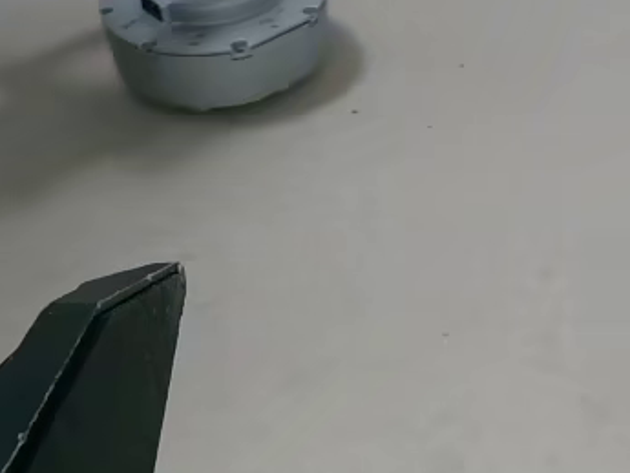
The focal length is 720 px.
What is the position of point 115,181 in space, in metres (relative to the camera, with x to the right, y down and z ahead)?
(-0.070, -0.019, 0.254)

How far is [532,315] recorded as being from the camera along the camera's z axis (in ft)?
0.673

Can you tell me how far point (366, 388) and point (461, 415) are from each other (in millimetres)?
25

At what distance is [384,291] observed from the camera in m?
0.212

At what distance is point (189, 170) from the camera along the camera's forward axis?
25.5 centimetres

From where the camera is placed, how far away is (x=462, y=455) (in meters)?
0.178

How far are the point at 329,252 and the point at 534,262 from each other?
6.3 centimetres

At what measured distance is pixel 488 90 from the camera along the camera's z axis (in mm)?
281

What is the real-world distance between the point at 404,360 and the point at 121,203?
11.2 centimetres

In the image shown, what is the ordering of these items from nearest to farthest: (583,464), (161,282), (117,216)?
1. (161,282)
2. (583,464)
3. (117,216)

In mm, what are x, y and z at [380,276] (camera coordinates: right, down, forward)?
(20, 12, 216)

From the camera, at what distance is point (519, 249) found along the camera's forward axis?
222 mm

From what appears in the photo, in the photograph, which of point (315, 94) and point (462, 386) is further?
point (315, 94)

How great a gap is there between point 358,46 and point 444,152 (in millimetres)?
78

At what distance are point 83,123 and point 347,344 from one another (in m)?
0.147

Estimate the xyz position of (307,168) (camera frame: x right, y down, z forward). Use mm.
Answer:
(-2, -24, 253)

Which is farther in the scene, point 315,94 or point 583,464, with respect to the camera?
point 315,94

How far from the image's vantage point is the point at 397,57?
0.301m

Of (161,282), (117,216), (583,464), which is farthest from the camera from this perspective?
(117,216)

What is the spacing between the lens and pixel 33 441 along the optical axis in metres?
0.063

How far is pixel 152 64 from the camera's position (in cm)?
26.6

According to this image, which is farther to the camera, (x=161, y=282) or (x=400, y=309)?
(x=400, y=309)

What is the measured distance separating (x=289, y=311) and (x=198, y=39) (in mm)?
114
